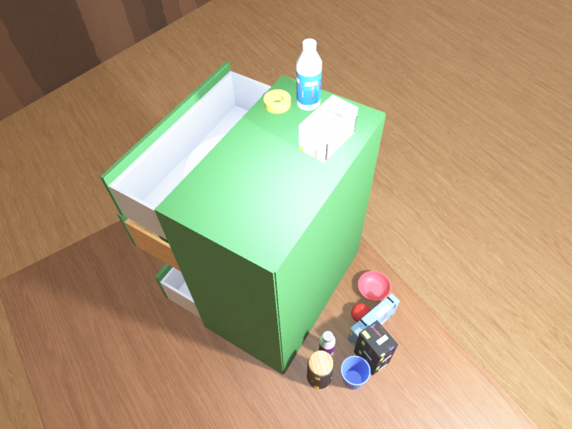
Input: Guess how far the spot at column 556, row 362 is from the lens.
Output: 2.33 m
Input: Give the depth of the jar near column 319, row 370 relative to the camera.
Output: 1.27 m
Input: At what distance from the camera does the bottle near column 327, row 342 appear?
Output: 1.35 m
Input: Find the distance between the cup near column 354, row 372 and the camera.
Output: 1.40 m
